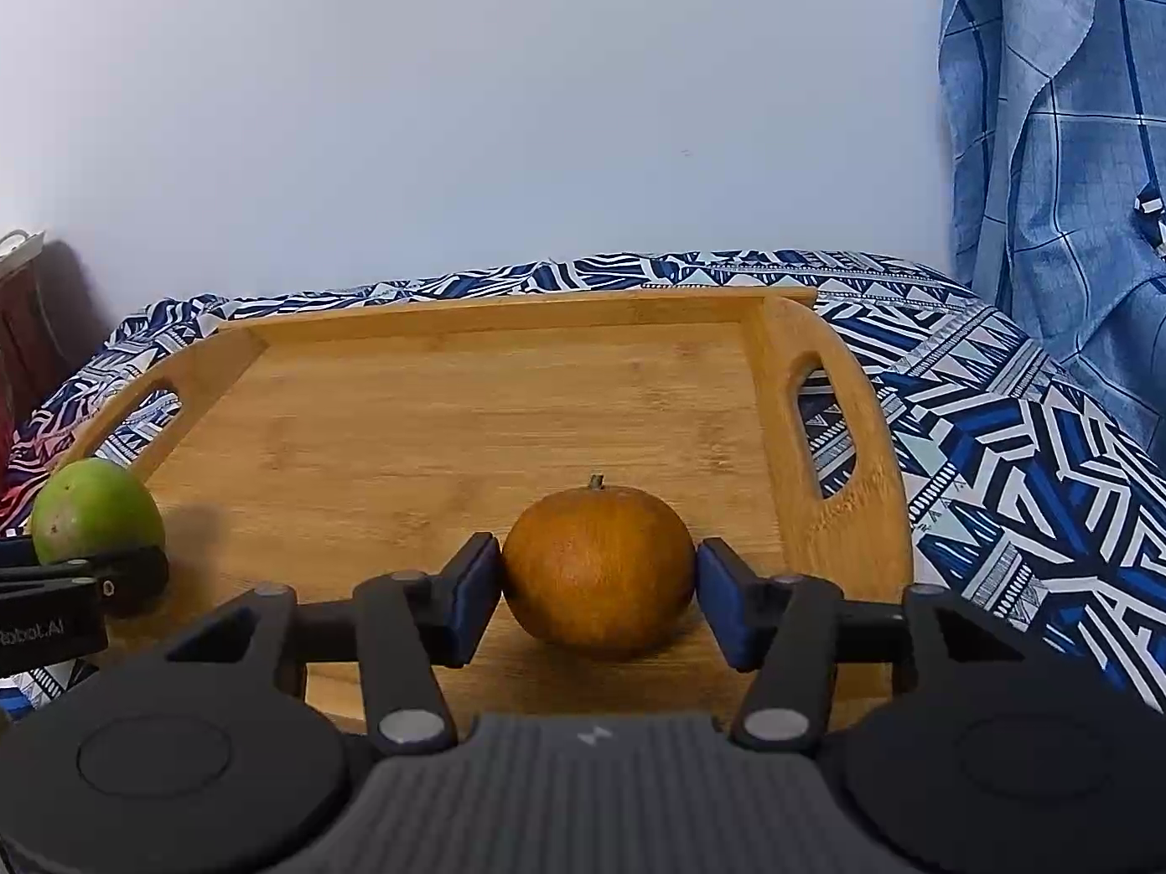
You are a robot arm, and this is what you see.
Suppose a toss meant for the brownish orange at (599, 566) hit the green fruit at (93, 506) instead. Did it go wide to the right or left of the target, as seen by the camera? left
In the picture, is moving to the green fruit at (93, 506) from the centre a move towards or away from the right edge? away from
